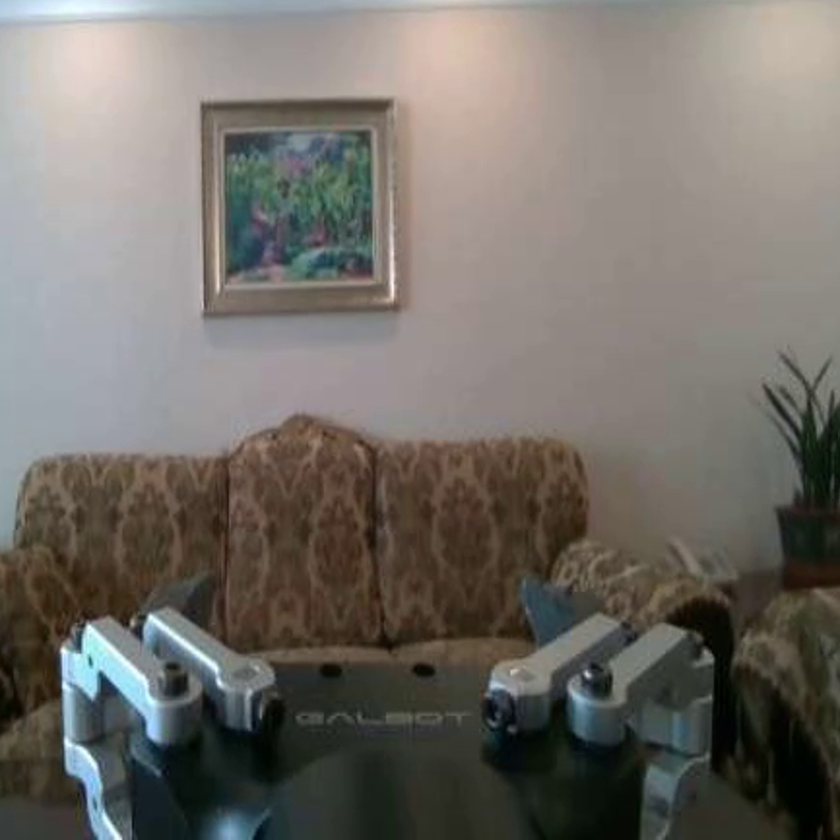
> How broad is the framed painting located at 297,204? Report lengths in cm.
The real width of the framed painting located at 297,204 is roughly 81 cm.
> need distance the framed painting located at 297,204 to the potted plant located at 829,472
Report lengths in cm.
The straight-line distance between the framed painting located at 297,204 and the potted plant located at 829,472 is 222 cm.
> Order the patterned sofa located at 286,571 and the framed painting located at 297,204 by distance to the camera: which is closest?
Comparing the patterned sofa located at 286,571 and the framed painting located at 297,204, the smaller distance from the camera belongs to the patterned sofa.
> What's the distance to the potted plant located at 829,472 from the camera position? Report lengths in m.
The distance between the lens and the potted plant located at 829,472 is 2.40 m.
